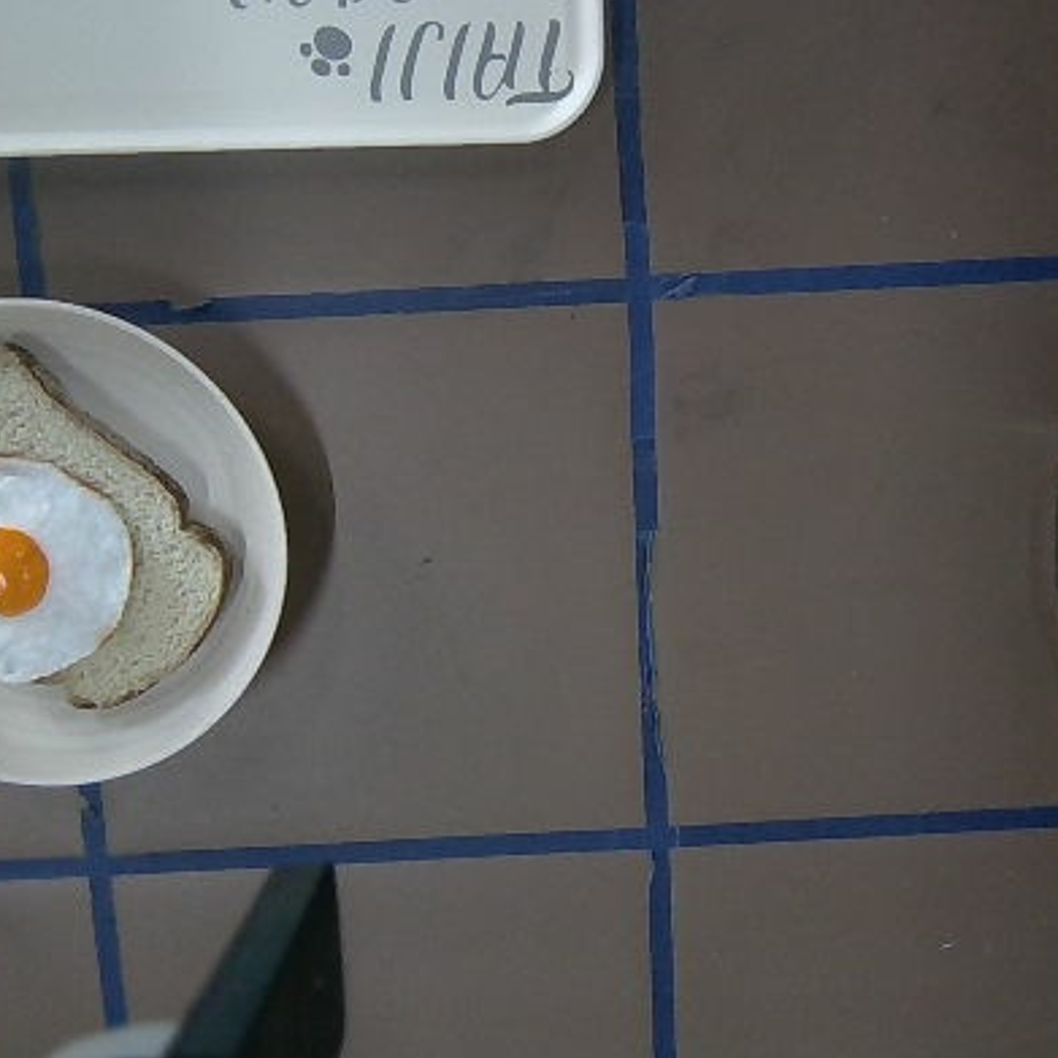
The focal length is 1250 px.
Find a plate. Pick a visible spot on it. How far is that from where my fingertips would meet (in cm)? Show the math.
Where the fingertips would meet: pixel (714, 895), depth ≈ 16.0 cm
Plate: pixel (4, 731), depth ≈ 51.8 cm
Ahead = object depth − fingertip depth = 51.8 − 16.0 = 35.8 cm
Right of the fingertips ≈ -27.1 cm
Down from the fingertips ≈ 6.7 cm
Straight-line distance = √(ahead² + right² + down²) = √(35.8² + (-27.1)² + 6.7²) = 45.4 cm
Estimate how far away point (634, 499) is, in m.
0.523
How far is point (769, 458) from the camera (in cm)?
52.1
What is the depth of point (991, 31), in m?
0.496
